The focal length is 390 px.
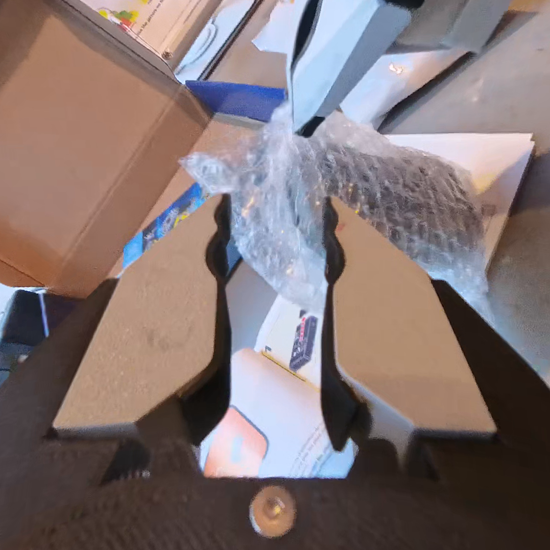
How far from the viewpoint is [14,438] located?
6.5cm

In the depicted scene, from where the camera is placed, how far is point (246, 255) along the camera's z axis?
0.532 feet

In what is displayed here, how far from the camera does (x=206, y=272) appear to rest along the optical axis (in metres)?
0.10

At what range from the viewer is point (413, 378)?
0.07 metres

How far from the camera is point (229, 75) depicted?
1.754ft

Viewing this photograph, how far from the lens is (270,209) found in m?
0.15

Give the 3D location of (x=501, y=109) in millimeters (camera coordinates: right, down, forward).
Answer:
(148, -110, 246)

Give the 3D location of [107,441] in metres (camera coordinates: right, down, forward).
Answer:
(-0.026, 0.025, 0.065)

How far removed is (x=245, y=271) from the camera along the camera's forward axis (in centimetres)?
35.0

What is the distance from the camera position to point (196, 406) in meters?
0.07

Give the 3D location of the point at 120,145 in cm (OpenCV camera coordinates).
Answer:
(-19.6, -16.7, 48.3)

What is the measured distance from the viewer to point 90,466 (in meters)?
0.06
